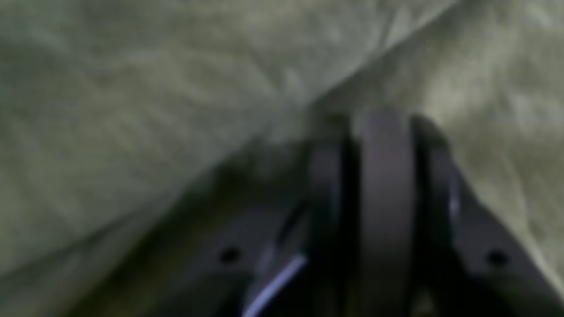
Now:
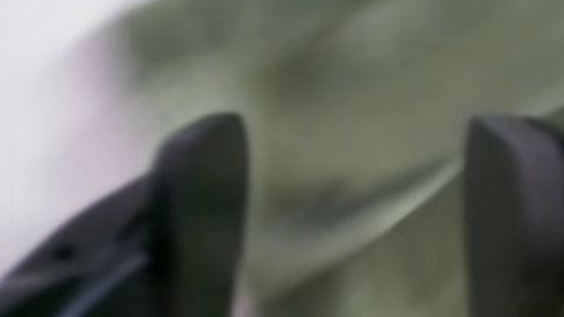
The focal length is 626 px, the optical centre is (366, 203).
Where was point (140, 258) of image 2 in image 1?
on the gripper
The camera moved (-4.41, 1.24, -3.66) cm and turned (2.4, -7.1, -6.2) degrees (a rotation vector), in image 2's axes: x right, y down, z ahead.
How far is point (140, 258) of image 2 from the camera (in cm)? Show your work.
Same point in image 1: it moves with the camera, so can't triangulate
Depth by eye ≈ 8.5 cm
